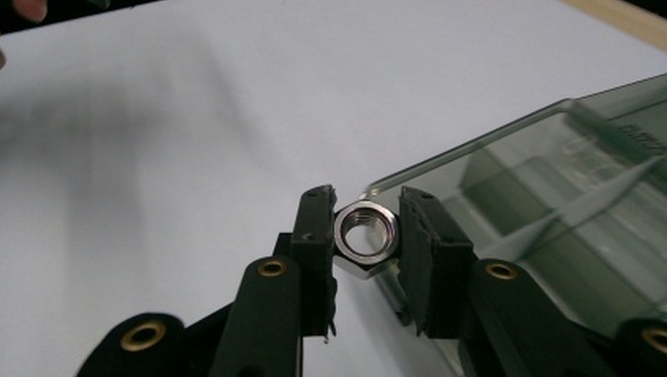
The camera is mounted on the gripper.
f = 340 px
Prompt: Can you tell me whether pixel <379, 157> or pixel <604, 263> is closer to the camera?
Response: Pixel <604, 263>.

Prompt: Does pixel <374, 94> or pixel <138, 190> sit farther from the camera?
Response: Pixel <374, 94>.

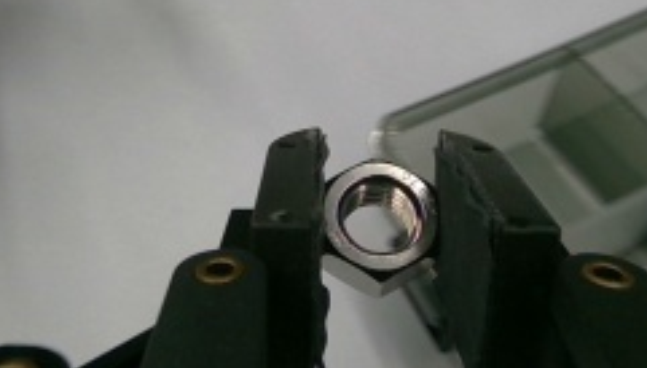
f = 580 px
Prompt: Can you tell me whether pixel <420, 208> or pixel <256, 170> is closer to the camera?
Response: Pixel <420, 208>.

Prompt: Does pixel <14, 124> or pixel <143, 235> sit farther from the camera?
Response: Pixel <14, 124>.

